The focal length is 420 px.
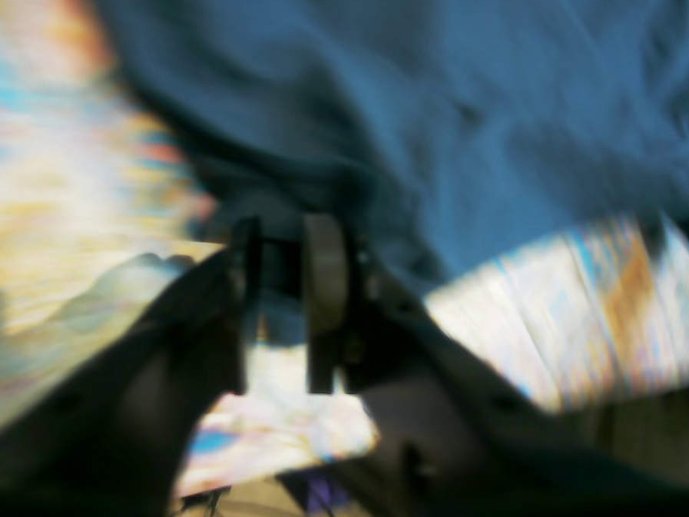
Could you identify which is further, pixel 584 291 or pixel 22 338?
pixel 584 291

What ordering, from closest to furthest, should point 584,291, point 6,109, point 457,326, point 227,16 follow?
point 6,109, point 227,16, point 457,326, point 584,291

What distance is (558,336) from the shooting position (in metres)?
0.368

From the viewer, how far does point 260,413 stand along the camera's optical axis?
0.658 feet

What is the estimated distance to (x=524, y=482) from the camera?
0.172ft

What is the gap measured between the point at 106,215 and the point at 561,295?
349 mm

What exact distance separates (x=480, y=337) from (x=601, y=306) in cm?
16.8

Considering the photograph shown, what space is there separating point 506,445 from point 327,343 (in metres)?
0.050

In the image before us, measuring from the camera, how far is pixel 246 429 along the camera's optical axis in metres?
0.197

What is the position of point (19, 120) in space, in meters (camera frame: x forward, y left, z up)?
(0.135, 0.115, 0.049)

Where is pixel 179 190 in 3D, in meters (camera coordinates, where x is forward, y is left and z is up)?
(0.168, 0.069, 0.029)

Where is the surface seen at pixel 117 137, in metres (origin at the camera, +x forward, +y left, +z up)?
(0.155, 0.088, 0.047)

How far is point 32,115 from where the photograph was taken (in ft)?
0.451

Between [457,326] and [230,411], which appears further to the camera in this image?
[457,326]

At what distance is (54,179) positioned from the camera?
14.2 cm

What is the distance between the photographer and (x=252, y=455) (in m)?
0.199

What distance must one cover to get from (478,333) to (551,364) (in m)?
0.104

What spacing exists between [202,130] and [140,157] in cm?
2.7

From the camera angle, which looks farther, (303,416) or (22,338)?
(303,416)

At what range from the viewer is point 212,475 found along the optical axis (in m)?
0.188

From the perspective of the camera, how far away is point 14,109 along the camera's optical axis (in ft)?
0.441

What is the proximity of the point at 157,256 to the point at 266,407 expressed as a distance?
0.300 feet

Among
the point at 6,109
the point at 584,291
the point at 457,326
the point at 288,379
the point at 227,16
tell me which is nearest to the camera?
the point at 6,109
